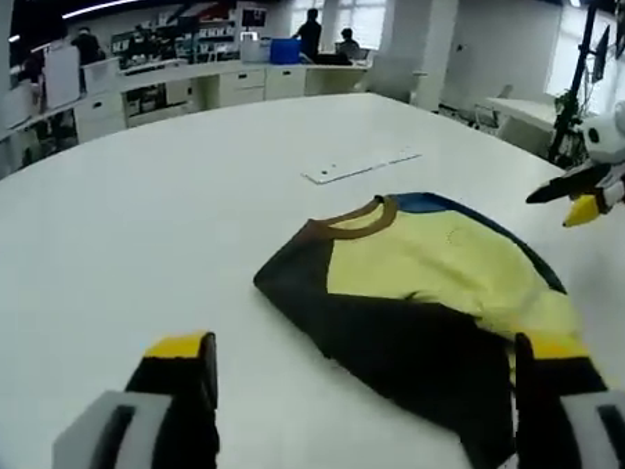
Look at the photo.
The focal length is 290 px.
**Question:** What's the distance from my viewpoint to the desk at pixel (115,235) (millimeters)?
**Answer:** 346 mm

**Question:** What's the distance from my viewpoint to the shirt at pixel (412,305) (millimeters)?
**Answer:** 230 mm

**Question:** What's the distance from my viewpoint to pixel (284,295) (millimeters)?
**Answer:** 266 mm

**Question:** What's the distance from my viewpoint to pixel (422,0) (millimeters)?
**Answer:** 3082 mm

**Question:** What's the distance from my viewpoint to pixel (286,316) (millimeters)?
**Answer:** 254 mm

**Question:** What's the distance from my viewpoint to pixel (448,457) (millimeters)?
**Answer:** 152 mm

